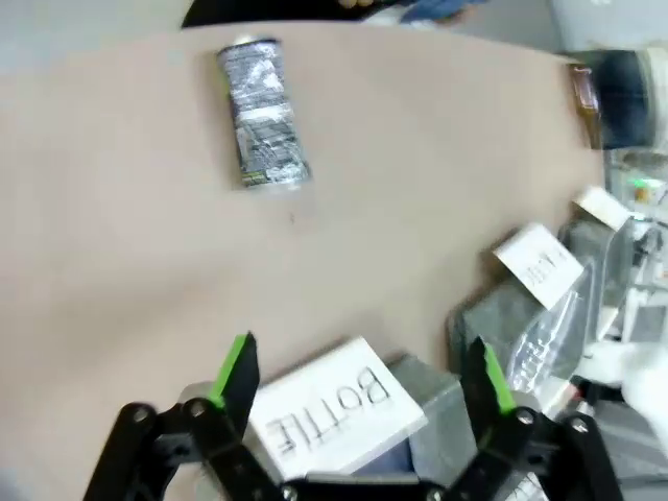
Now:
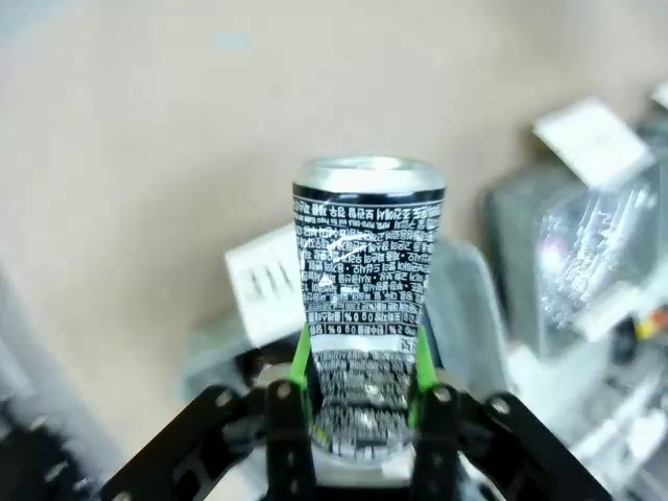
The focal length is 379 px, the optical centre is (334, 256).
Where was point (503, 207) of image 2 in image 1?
[473, 331]
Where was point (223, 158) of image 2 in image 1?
[238, 302]
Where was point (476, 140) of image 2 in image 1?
[449, 270]
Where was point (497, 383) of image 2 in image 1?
hidden
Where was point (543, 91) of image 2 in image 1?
[498, 217]
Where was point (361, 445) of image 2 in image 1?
out of view
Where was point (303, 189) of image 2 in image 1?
moved
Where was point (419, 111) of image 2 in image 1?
[410, 248]
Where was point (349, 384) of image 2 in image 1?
out of view
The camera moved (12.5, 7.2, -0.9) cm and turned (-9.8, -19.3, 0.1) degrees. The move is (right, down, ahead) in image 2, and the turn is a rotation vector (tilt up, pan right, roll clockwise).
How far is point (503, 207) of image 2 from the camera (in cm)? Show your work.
Same point in image 1: (473, 331)
Lens distortion: too large to triangulate
Depth by eye ~ 36.5 cm
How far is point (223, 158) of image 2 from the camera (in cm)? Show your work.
Same point in image 1: (238, 302)
Lens distortion: small
With the camera's turn undone = (238, 302) rotated by (9.8, 19.3, -0.1) degrees = (368, 236)
Parallax in x = 368 - 223 = 145 px
Pixels from centre = 368 - 334 = 34 px
Depth = (focal length * move right - pixels from centre * move ahead) / parallax = (379 * 12.5 - 34 * (-0.9)) / 145 = (4737.5 - (-30.6)) / 145 = 4768.1 / 145 = 32.9 cm
